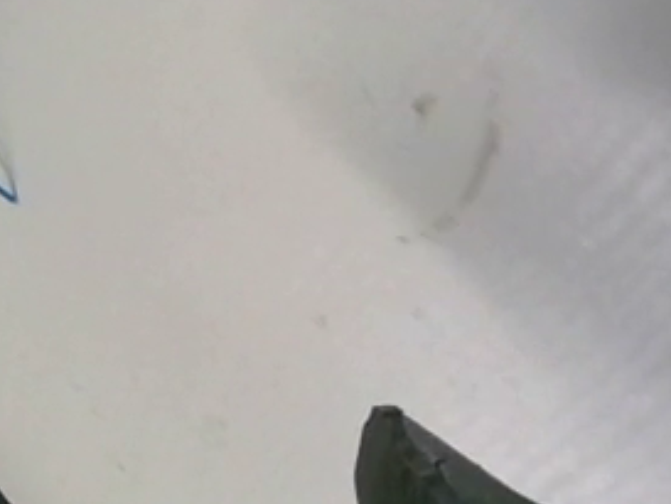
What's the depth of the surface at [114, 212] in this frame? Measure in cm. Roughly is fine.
28
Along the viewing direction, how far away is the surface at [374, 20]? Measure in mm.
215
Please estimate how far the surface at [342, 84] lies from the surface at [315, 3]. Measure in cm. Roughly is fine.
2
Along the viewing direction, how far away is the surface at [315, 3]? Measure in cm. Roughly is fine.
22
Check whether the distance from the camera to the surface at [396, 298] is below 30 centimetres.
Yes.
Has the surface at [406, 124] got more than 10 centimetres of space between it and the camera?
Yes.
